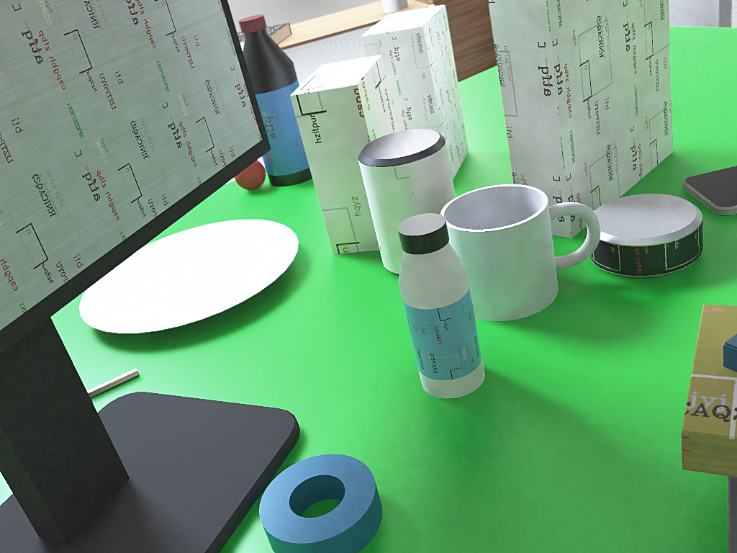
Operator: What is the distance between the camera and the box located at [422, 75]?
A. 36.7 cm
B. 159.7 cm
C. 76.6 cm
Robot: C
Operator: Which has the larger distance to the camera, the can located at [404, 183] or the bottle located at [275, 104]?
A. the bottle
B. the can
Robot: A
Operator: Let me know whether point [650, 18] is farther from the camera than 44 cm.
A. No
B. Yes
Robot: B
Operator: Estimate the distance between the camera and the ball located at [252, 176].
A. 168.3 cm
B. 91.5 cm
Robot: B
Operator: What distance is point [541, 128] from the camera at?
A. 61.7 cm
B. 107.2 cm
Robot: A
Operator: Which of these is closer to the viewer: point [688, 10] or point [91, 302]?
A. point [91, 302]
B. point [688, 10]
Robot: A
